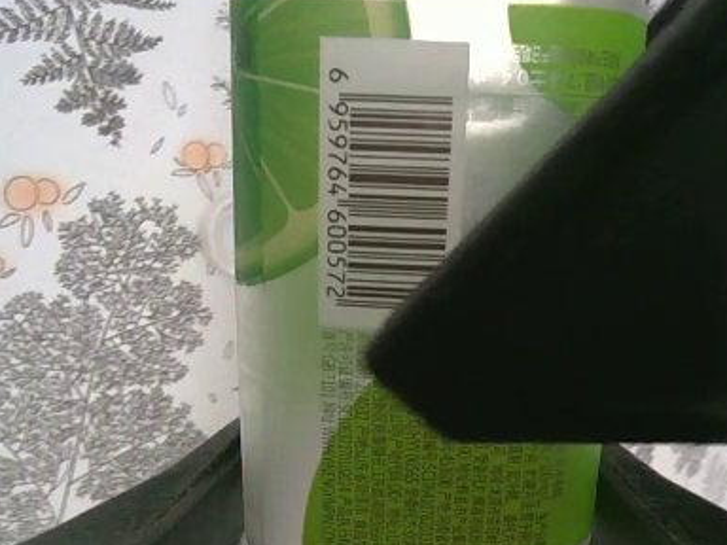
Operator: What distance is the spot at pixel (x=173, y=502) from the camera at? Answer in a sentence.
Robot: It's about 3.8 inches away.
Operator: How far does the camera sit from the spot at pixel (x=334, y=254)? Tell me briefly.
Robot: 3.6 inches or so.
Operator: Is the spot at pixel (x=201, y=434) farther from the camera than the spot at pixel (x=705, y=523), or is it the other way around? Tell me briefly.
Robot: the spot at pixel (x=201, y=434)
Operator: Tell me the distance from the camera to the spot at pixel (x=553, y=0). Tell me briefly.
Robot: About 3.3 inches from the camera.
